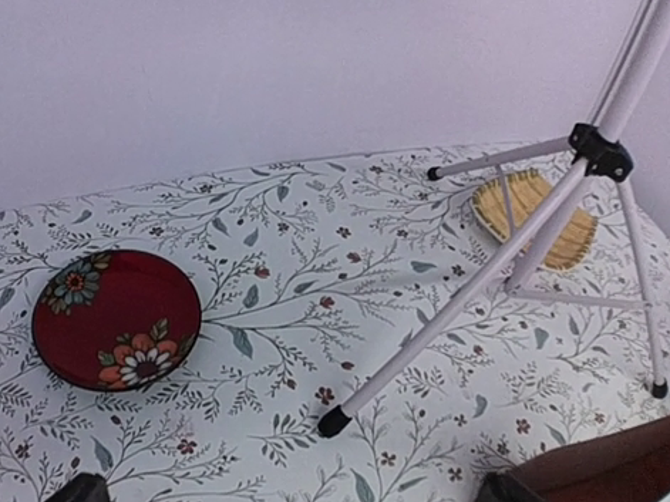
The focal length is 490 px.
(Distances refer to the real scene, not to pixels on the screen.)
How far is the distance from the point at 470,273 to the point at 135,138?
1.370 ft

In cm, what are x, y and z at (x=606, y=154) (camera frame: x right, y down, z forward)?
(21.8, -7.7, 34.3)

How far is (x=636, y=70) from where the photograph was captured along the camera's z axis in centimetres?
30.6

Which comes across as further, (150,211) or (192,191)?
(192,191)

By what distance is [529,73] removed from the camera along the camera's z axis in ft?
2.347

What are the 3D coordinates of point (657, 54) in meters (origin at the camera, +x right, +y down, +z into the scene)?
(0.245, -0.146, 0.290)

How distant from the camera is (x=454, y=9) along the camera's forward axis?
567mm

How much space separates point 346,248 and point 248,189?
0.143 meters

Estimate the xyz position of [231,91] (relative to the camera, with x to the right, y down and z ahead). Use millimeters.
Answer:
(-116, -182, 524)

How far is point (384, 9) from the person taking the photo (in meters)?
0.527

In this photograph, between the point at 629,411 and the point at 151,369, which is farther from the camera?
the point at 629,411

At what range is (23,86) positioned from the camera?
0.396 meters

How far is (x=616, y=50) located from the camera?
770 millimetres

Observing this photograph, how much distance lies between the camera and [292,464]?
1.193ft

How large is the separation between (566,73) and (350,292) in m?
0.591

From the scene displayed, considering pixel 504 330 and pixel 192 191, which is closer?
pixel 504 330

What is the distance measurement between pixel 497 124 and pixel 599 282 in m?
0.318

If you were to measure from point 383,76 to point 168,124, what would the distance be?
0.912 feet

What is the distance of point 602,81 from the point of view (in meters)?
0.818

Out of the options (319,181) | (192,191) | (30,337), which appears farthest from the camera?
(319,181)

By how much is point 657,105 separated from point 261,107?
0.737m

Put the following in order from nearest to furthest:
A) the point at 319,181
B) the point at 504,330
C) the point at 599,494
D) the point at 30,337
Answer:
the point at 599,494
the point at 30,337
the point at 504,330
the point at 319,181

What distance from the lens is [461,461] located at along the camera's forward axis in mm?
393
